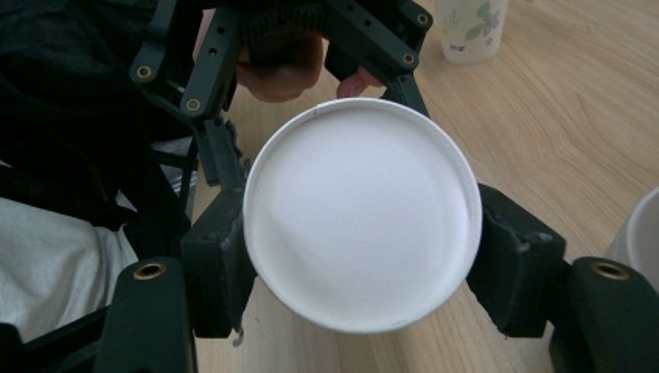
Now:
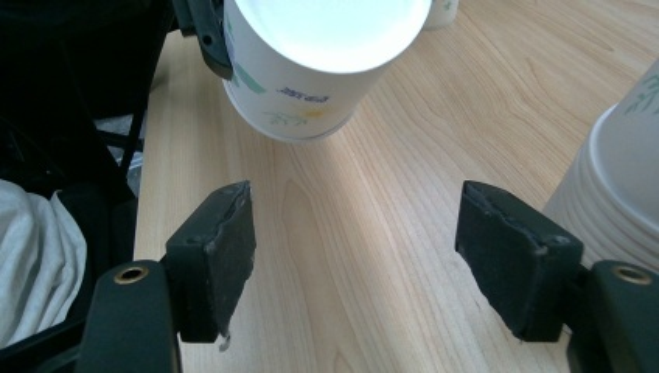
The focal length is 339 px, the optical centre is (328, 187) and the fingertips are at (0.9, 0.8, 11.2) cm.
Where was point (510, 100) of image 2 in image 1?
[557, 142]
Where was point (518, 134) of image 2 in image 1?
[565, 181]
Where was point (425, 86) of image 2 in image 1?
[464, 126]
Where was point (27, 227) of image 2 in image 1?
[94, 264]
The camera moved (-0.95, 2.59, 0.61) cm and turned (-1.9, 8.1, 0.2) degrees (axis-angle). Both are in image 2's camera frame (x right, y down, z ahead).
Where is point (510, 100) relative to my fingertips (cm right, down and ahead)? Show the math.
Same point in image 1: (557, 142)
Lens distortion: small
Corrected for the turn = (557, 142) rotated by (1.9, -8.1, -0.2) degrees = (494, 134)
Disparity in y = 134 - 100 = 34 px
Pixels from centre = 134 - 187 = -53 px
Depth = (focal length × move down - pixels from centre × move ahead) / disparity = (339 × 2.59 - (-53) × 0.61) / 34 = (878.01 - (-32.33)) / 34 = 910.34 / 34 = 26.8 cm
Right of the camera ≈ 14.6 cm
Down from the camera ≈ -7.0 cm
From the fingertips = (right, down, depth) - fingertips = (14.6, -7.0, 26.8) - (0.9, 0.8, 11.2) = (13.7, -7.8, 15.6) cm
Between the fingers? no
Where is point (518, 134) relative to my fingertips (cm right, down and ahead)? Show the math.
Same point in image 1: (565, 181)
Lens distortion: small
Corrected for the turn = (565, 181) rotated by (1.9, -8.1, -0.2) degrees = (500, 170)
Disparity in y = 170 - 134 = 36 px
Pixels from centre = 170 - 187 = -17 px
Depth = (focal length × move down - pixels from centre × move ahead) / disparity = (339 × 2.59 - (-17) × 0.61) / 36 = (878.01 - (-10.37)) / 36 = 888.38 / 36 = 24.7 cm
Right of the camera ≈ 14.0 cm
Down from the camera ≈ -3.9 cm
From the fingertips = (right, down, depth) - fingertips = (14.0, -3.9, 24.7) - (0.9, 0.8, 11.2) = (13.1, -4.7, 13.5) cm
Between the fingers? no
